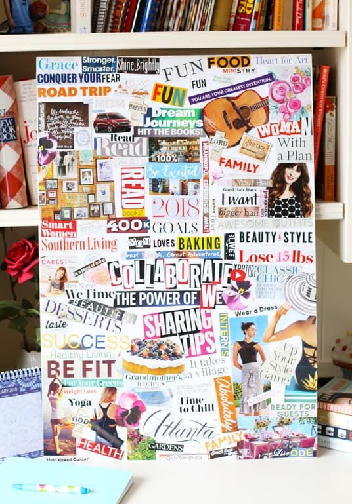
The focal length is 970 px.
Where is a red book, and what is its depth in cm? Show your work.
Location: (320, 111)
Edges: (314, 174), (324, 65)
Span in the image = sqrt((324 - 314)^2 + (174 - 65)^2) = 109 px
Physical span ≈ 21.2 cm
Depth = focal length * physical span / span in the image = 970 * 21.2 / 109 = 188.7 cm
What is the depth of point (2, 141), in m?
1.888
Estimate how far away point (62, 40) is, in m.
1.817
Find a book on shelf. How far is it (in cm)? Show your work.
Location: (28, 134)
Edges: (25, 81), (33, 204)
Span in the image = sqrt((33 - 25)^2 + (204 - 81)^2) = 123 px
Physical span ≈ 24.4 cm
Depth = focal length * physical span / span in the image = 970 * 24.4 / 123 = 192.4 cm
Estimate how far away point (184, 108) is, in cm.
186.5
